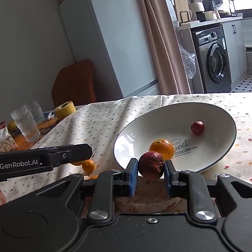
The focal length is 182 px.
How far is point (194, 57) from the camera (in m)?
1.525
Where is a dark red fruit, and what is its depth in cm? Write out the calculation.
Pixel: (151, 165)
Endpoints: (149, 180), (152, 151)
Apparent span = sqrt((152 - 149)^2 + (180 - 151)^2) = 29 px
Actual span: about 2.2 cm
Depth = focal length * actual span / apparent span = 182 * 2.2 / 29 = 13.8 cm
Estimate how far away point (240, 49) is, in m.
2.164
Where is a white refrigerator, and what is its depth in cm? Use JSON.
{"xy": [108, 32], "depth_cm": 97.2}
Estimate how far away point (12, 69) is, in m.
1.006
